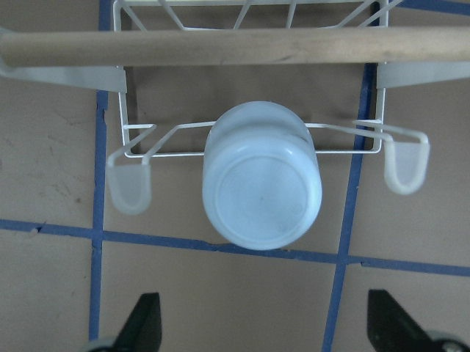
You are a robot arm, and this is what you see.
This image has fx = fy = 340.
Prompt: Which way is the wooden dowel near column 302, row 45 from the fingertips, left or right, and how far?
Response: That's 0.014 metres right.

